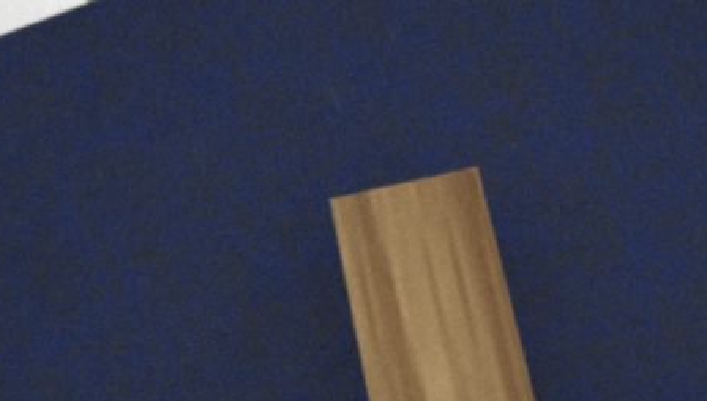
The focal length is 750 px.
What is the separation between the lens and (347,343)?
0.713 ft

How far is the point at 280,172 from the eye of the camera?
0.23 meters

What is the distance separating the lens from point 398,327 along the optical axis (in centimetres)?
17.8

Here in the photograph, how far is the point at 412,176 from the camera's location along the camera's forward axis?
0.742ft

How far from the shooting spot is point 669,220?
0.702ft

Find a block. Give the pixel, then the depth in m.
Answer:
[448,386], 0.173 m

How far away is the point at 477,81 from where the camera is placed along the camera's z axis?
23.1 centimetres

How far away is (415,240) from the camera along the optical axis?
0.18m
